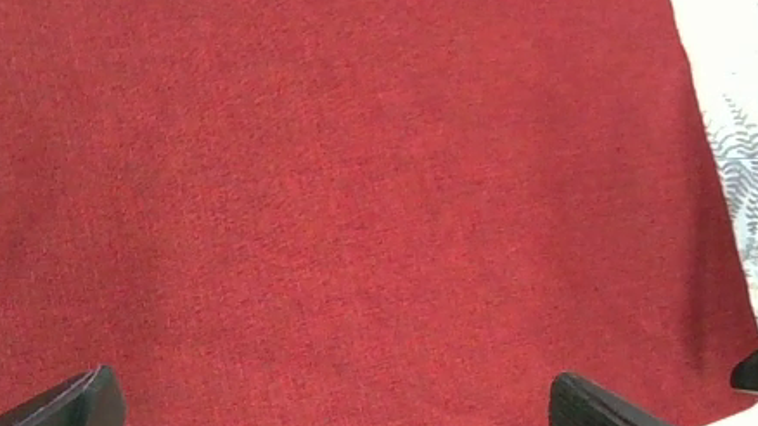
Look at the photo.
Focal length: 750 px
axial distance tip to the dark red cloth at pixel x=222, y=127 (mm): 197
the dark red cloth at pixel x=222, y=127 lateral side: left
